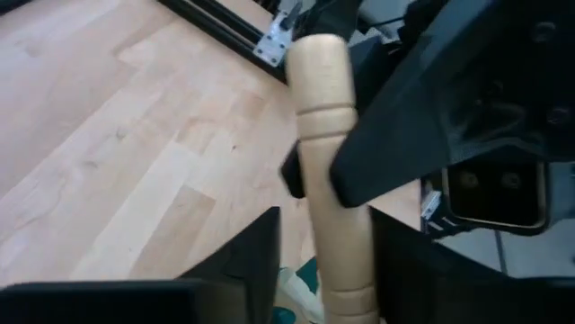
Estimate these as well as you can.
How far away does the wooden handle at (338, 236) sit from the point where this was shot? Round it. 0.08 m
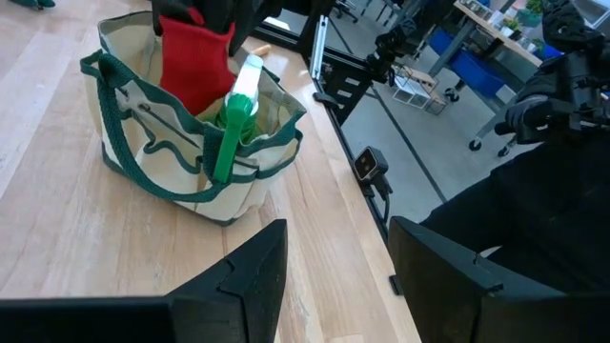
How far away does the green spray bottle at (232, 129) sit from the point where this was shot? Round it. 0.21 m
